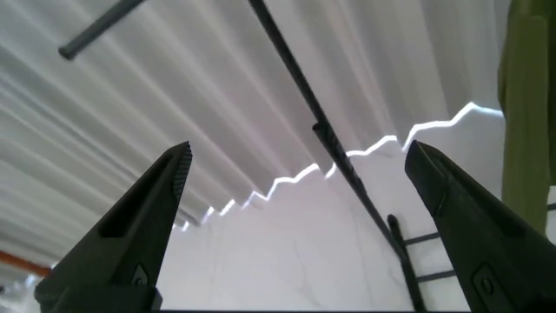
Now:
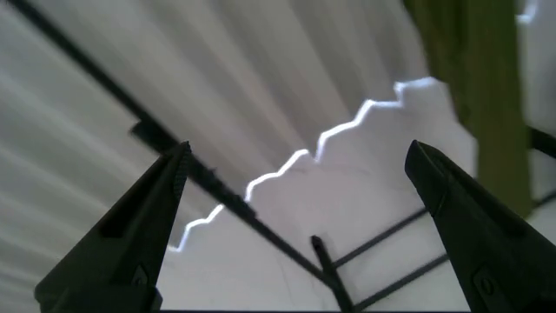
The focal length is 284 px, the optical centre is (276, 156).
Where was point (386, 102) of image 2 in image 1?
[486, 108]
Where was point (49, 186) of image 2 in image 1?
[190, 129]
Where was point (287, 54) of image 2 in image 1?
[406, 52]
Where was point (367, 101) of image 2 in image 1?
[470, 104]
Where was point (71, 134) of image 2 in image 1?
[214, 93]
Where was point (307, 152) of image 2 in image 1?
[395, 139]
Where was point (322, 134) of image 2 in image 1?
[415, 126]
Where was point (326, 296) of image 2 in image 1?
[392, 264]
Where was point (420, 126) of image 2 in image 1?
hidden
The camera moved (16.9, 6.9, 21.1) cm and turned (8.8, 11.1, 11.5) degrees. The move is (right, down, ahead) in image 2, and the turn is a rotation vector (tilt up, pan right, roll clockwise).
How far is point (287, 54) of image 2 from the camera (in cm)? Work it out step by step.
Same point in image 1: (406, 52)
Lens distortion: small
Corrected for the turn = (406, 52) rotated by (-8.8, -11.1, -11.5) degrees = (324, 88)
Parallax in x = 324 - 287 = 37 px
Pixels from centre = 324 - 276 = 48 px
Depth = (focal length * move right - pixels from centre * move ahead) / parallax = (284 * 16.9 - 48 * 21.1) / 37 = (4799.6 - 1012.8) / 37 = 3786.8 / 37 = 102.3 cm
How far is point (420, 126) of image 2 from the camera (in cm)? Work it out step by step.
Same point in image 1: hidden, so can't triangulate
Depth by eye ~ 107.8 cm
